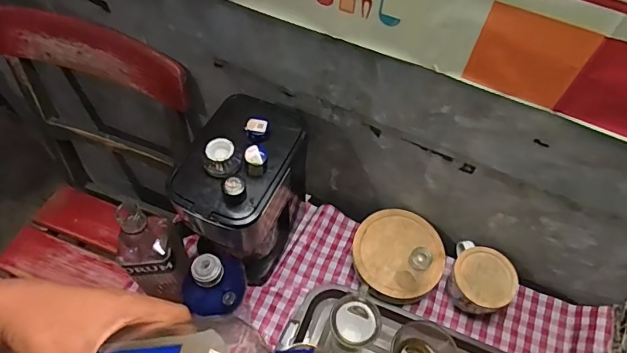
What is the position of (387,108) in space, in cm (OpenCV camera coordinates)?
(10.3, -9.5, 61.1)

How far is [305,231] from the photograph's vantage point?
0.793 meters

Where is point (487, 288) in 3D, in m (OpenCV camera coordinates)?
(0.272, 0.174, 0.684)

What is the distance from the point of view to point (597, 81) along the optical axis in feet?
1.471

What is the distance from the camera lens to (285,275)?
2.474 ft

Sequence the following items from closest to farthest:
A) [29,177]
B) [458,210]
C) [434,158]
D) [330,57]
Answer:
[330,57] → [434,158] → [458,210] → [29,177]

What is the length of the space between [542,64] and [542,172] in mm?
175

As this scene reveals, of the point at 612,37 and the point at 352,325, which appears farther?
the point at 352,325

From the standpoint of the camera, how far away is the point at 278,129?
60.8 cm

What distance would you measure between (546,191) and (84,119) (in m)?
0.996

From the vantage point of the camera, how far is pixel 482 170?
617 millimetres

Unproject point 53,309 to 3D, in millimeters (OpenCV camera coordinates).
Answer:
(-179, 92, 302)

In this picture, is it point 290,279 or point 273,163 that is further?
point 290,279

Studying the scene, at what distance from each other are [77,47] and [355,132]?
53.9cm

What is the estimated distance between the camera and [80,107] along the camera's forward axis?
1034mm

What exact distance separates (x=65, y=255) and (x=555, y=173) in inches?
39.93

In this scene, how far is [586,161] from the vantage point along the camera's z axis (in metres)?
0.533

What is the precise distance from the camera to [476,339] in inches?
28.21

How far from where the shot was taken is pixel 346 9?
0.516m

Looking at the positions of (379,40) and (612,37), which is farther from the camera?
(379,40)

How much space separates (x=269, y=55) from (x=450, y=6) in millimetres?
271

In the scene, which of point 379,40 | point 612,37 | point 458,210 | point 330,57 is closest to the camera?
point 612,37

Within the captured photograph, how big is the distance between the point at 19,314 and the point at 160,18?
1.748 feet
